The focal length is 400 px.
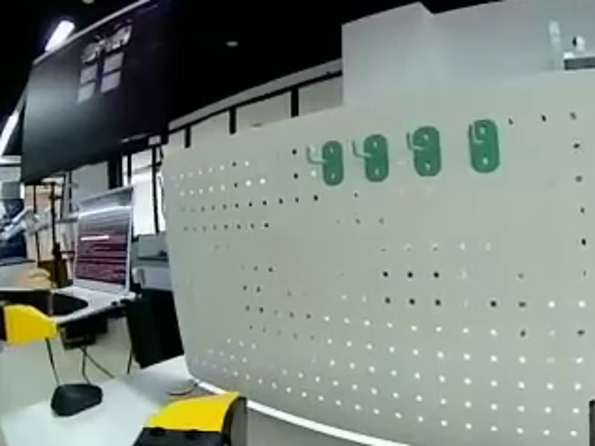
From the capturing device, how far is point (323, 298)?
1.388 ft

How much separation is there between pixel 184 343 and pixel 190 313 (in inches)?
2.68

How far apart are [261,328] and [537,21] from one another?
9.488ft

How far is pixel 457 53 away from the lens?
8.633 ft

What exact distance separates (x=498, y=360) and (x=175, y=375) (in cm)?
56.9

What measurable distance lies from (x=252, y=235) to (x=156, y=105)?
42.1 cm

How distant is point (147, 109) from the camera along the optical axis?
75.1 centimetres

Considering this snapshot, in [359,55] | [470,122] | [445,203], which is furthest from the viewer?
[359,55]

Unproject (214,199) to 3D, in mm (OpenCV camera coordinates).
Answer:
(-114, -31, 534)

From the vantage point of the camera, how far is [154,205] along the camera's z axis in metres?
5.456

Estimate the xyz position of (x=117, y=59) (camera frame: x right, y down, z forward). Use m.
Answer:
(-0.438, -0.359, 0.795)

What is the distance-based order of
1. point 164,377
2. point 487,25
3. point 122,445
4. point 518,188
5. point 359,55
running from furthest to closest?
point 359,55, point 487,25, point 164,377, point 122,445, point 518,188

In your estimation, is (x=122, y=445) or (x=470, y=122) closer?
(x=470, y=122)

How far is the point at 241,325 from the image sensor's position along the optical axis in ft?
1.714

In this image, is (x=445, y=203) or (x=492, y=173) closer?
(x=492, y=173)

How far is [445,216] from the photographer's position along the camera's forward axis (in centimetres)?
32.7

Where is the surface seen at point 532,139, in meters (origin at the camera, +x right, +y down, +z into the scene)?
(0.184, -0.069, 0.273)

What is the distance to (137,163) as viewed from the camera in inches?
228.32

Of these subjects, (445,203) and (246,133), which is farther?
(246,133)

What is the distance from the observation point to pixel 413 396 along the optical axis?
363mm

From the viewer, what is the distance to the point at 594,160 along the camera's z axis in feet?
0.788

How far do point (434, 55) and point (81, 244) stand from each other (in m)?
2.682

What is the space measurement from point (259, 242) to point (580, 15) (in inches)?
113.31
